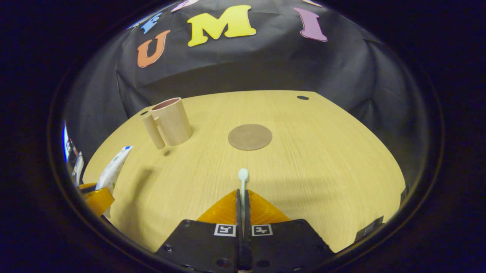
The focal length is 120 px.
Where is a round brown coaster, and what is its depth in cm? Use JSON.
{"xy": [249, 137], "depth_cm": 25.5}
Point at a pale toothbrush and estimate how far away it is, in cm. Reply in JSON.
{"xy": [242, 178], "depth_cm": 16.4}
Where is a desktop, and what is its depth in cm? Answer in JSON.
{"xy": [322, 159], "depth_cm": 18.7}
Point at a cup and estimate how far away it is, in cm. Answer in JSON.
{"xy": [171, 121], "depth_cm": 20.9}
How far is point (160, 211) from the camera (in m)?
0.12
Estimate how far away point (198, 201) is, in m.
0.14
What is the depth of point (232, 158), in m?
0.21
